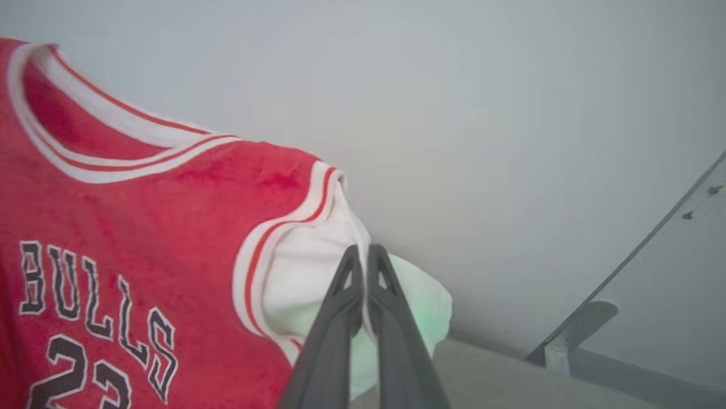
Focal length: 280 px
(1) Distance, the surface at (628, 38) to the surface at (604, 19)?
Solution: ~2.4 cm.
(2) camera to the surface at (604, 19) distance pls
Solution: ~18.3 cm.
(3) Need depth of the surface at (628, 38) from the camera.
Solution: ~18.6 cm.
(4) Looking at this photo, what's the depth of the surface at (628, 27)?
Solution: ~18.2 cm.
